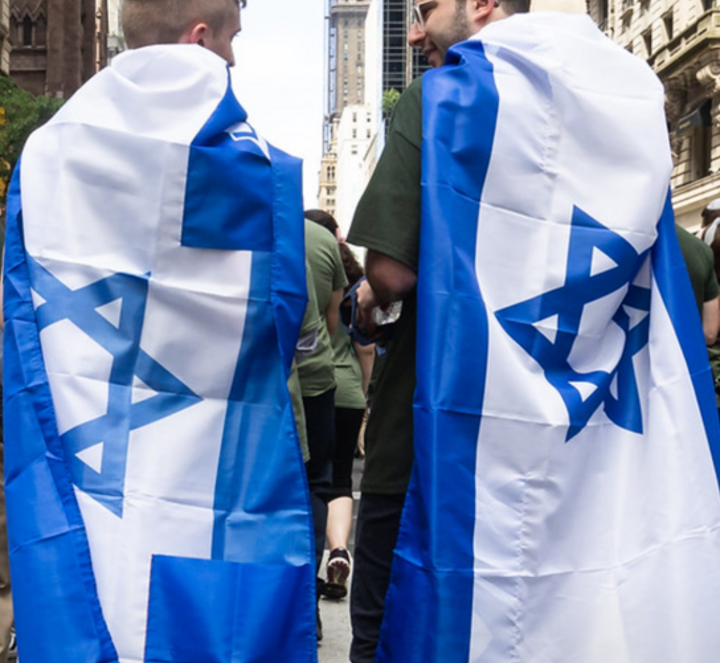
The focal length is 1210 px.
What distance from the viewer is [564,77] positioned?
8.28ft

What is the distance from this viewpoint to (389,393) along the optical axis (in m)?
2.65

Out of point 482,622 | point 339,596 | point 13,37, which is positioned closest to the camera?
point 482,622

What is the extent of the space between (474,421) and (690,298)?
0.61m

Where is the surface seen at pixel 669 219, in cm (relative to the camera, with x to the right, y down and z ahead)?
(68, -25, 267)

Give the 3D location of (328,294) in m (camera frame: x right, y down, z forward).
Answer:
(-0.14, -0.16, 5.25)

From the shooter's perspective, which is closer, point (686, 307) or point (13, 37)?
point (686, 307)

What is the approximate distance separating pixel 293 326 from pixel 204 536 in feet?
1.54

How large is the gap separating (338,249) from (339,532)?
1.41 metres

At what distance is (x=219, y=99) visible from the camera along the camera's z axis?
2549mm

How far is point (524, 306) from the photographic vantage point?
2.45m

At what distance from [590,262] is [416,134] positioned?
0.45 metres

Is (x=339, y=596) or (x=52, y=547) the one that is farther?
(x=339, y=596)

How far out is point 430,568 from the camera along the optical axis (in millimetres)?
2359

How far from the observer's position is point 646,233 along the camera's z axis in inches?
101

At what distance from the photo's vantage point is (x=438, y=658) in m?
2.33

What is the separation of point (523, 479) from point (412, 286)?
45cm

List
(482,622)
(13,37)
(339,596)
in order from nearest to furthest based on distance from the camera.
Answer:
(482,622) < (339,596) < (13,37)

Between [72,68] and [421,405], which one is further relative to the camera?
[72,68]

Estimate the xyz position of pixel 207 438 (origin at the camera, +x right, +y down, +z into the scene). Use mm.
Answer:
(-311, 218, 2469)

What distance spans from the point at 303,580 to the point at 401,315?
59 centimetres

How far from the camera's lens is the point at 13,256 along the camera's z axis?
2.59m

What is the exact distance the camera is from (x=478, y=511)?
238 cm
